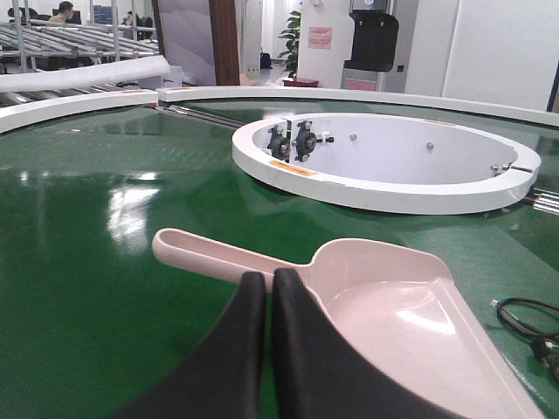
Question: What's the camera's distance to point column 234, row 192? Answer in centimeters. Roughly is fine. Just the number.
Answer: 68

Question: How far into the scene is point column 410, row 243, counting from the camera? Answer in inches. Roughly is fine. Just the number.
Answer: 21

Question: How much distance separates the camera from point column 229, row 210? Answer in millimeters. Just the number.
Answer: 610

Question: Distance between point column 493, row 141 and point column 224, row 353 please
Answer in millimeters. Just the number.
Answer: 1020

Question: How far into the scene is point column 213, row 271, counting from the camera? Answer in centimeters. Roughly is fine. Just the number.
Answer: 31

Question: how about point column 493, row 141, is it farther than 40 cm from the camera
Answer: yes

